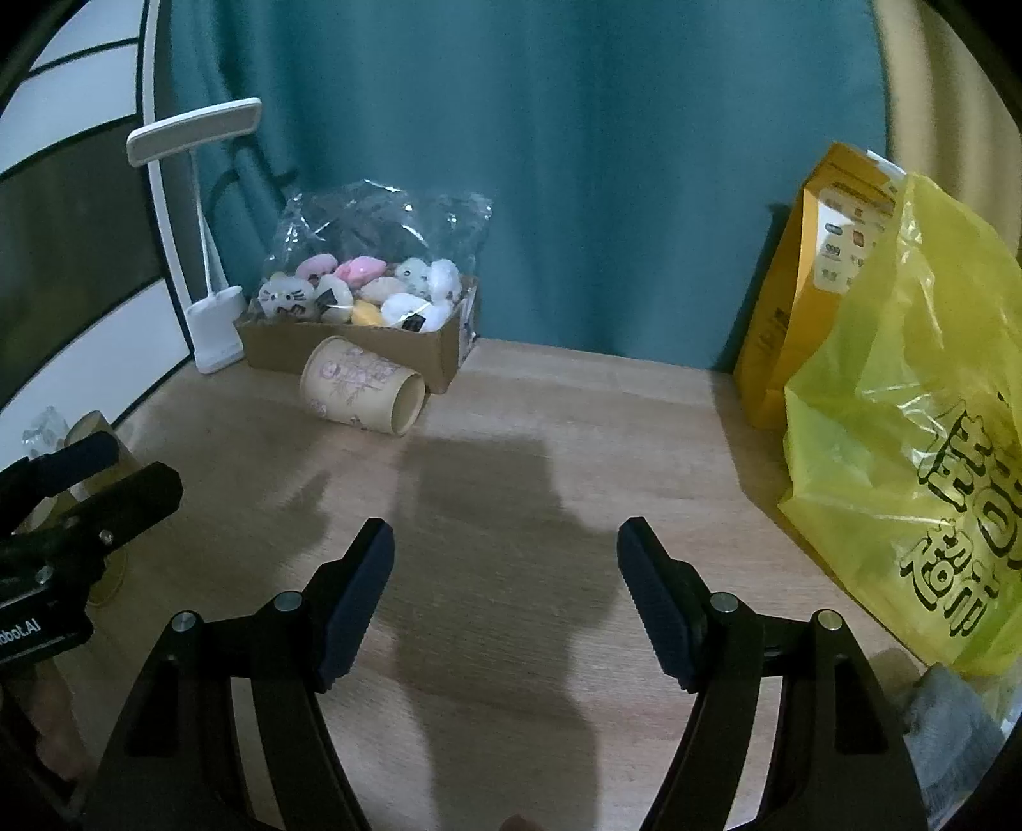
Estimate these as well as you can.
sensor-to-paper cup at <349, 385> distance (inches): 10.9
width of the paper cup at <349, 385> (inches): 2.2
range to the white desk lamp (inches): 15.5
